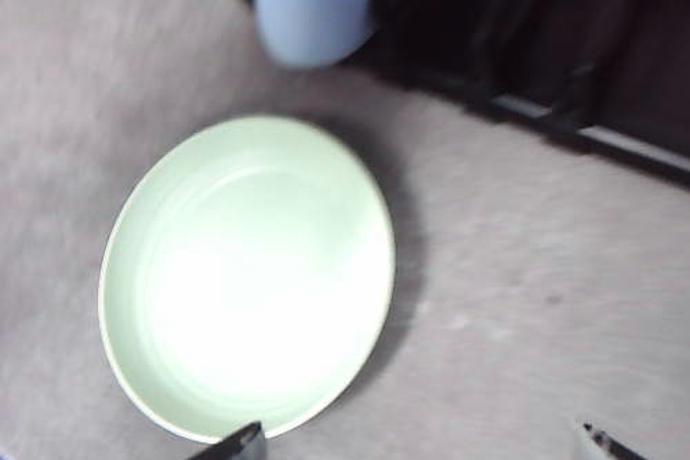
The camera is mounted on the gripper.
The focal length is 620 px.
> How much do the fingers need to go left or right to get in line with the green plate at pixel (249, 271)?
12 centimetres to the left
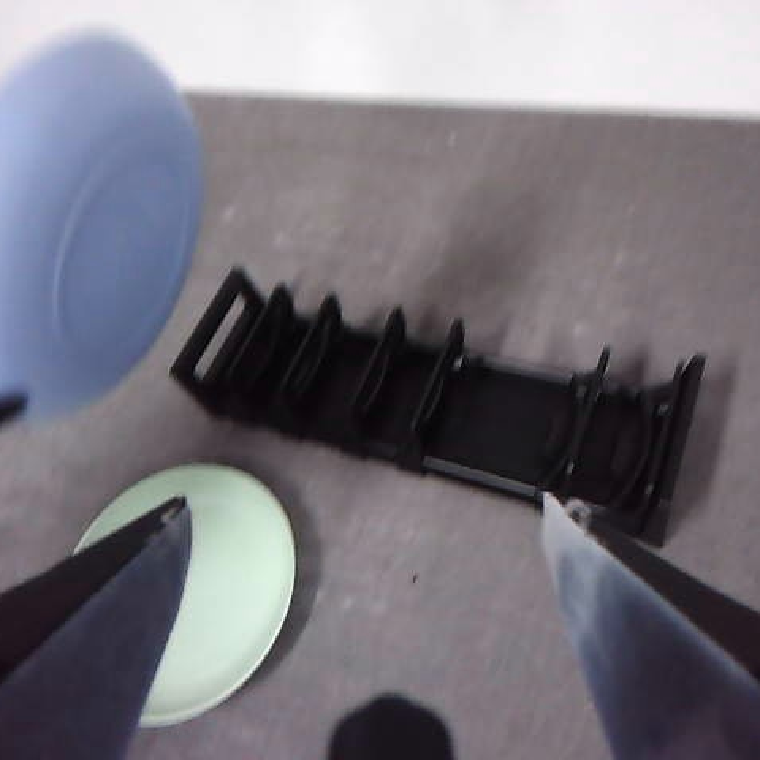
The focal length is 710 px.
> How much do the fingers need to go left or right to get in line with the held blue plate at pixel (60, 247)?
15 centimetres to the left
